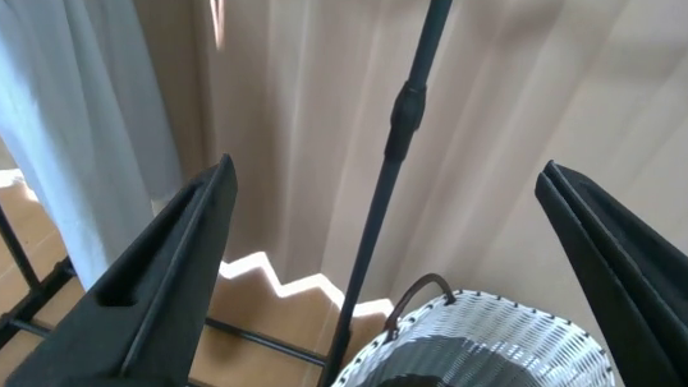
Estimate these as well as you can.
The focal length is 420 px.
How far into the scene is the point at [316, 263], counting from the camera, in centimetres?
Estimated at 110.2 cm.
Of the point at [577, 344] and the point at [292, 374], which one is farther from the camera?
That would be the point at [292, 374].
How much depth separates the point at [472, 345] from the point at [334, 250], in centimetres?
Close to 23.6 cm.
Depth reading at the point at [457, 229], in centimetres?
It's about 89.1 cm away.
distance camera the point at [545, 289]
Answer in centimetres.
93.1 cm from the camera.
